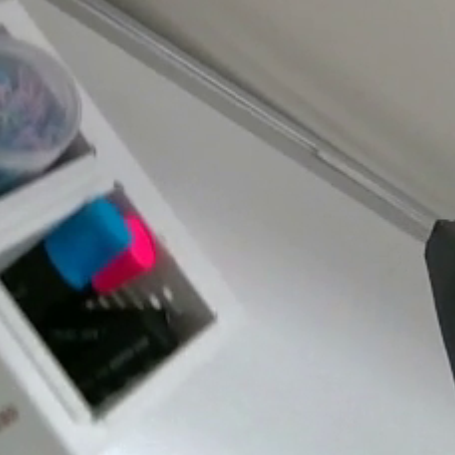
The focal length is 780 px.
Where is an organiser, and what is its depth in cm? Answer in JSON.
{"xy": [16, 424], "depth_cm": 30.0}
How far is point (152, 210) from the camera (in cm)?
35.4
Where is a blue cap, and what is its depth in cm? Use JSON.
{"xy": [92, 238], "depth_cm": 33.1}
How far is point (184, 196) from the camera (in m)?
0.533
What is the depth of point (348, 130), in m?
0.638
